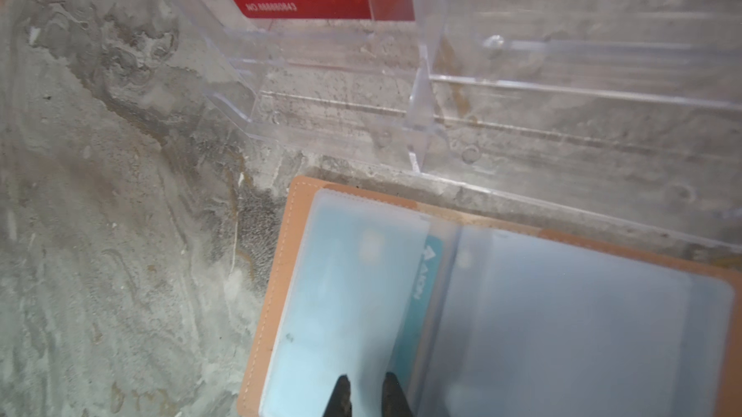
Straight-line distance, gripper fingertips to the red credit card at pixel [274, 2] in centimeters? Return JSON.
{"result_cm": 14.6}
